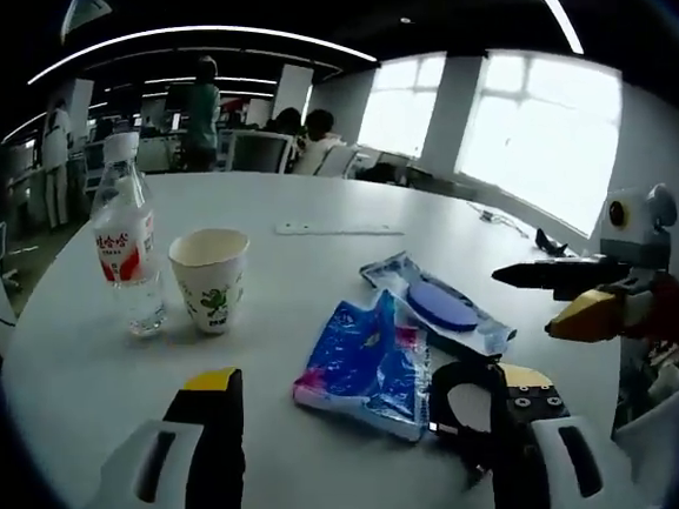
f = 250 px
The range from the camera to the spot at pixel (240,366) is 182 millimeters.
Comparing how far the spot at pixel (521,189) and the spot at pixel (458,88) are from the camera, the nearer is the spot at pixel (521,189).
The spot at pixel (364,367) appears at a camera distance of 182 millimeters.
